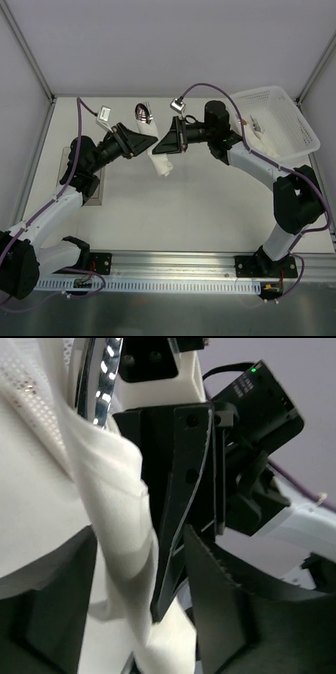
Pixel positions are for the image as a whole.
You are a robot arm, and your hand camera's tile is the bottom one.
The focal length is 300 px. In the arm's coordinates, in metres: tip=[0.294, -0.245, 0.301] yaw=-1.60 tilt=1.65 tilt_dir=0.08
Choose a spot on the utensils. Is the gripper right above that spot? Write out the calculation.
Utensils: at (99, 372)
Going straight down, the gripper lands at: (141, 531)
Gap right in the image: about -0.068 m
Gap up in the image: about 0.010 m
Image right, in the arm's axes = (cos(yaw), sin(yaw)) = (cos(-1.60), sin(-1.60)) = (-0.029, -1.000)
Image up, in the arm's axes = (-sin(yaw), cos(yaw)) = (1.000, -0.029)
Move = gap right * image right + gap up * image up = -0.068 * (-0.029, -1.000) + 0.010 * (1.000, -0.029) = (0.012, 0.068) m
Target = tip + move = (0.294, -0.245) + (0.012, 0.068) = (0.306, -0.177) m
Distance to move = sqrt(0.012^2 + 0.068^2) = 0.069 m
Lined up (within 0.02 m)? 0.069 >= 0.02, so no
